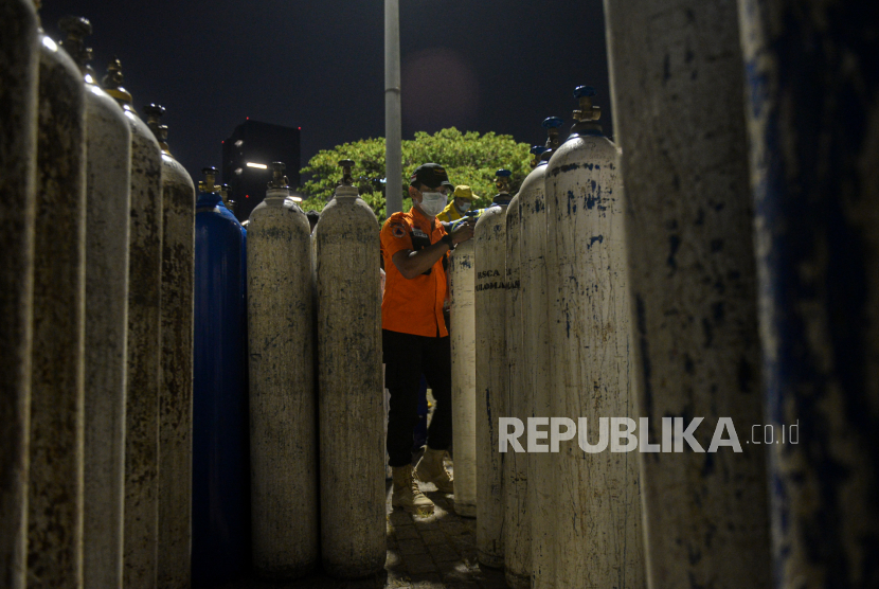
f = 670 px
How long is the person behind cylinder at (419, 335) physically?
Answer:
It's 1.68 metres long.
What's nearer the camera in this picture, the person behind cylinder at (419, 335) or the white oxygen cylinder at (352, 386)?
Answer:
That's the white oxygen cylinder.
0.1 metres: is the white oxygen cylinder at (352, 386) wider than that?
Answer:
Yes
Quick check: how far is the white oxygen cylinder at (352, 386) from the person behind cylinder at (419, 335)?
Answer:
About 0.87 metres apart.
